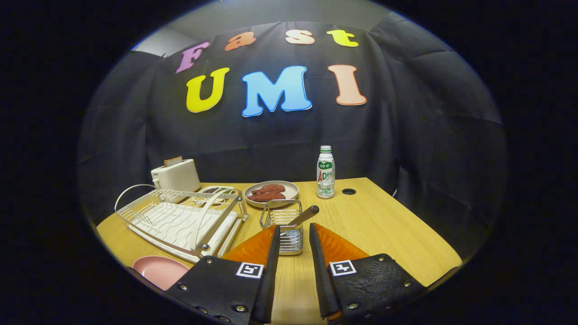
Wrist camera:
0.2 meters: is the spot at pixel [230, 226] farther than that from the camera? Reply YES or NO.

YES

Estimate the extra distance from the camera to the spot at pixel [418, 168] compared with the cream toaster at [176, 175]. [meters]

Around 0.111 meters, I think.

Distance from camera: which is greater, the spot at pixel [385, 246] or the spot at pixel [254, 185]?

The spot at pixel [254, 185] is farther.

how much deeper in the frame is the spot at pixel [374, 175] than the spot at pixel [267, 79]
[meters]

Around 0.106 meters deeper.

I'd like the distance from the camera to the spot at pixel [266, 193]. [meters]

Approximately 0.543 meters.

